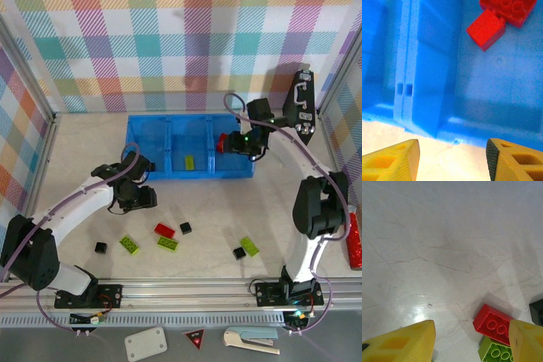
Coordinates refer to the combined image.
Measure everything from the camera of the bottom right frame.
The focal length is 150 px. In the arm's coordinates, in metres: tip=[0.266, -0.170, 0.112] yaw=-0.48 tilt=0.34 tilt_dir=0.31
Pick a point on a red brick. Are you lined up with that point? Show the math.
Red brick: pixel (494, 324)
Going straight down, the gripper lands at: (452, 284)
Gap right in the image ≈ 0.048 m
Gap up in the image ≈ -0.051 m
Image right, in the arm's axes = (cos(yaw), sin(yaw)) = (cos(-0.48), sin(-0.48)) = (0.887, -0.462)
Image up, in the arm's axes = (-sin(yaw), cos(yaw)) = (0.462, 0.887)
Move = gap right * image right + gap up * image up = 0.048 * (0.887, -0.462) + (-0.051) * (0.462, 0.887) = (0.019, -0.067) m
Target = tip + move = (0.266, -0.170) + (0.019, -0.067) = (0.285, -0.237) m
Length of the move = sqrt(0.019^2 + (-0.067)^2) = 0.070 m
Lined up (within 0.02 m)? 0.070 >= 0.02, so no
